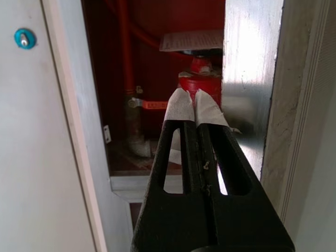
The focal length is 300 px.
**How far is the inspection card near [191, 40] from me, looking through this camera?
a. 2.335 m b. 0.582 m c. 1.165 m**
b. 0.582 m

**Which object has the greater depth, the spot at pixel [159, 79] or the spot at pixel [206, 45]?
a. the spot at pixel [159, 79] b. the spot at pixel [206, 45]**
a. the spot at pixel [159, 79]

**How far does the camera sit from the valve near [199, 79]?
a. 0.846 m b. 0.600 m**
b. 0.600 m

